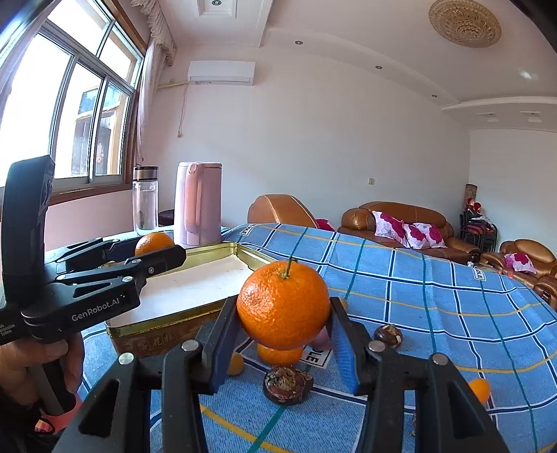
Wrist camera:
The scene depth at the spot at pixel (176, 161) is 239 cm.
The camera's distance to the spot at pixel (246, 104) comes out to 238 cm.
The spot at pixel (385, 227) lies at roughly 233 cm from the camera.
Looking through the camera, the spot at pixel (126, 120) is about 172 cm away.
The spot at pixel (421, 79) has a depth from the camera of 228 cm.
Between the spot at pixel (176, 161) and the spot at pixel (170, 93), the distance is 91 cm.
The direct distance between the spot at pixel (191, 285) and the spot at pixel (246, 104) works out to 258 cm.
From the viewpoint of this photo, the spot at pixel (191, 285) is 35 cm away.
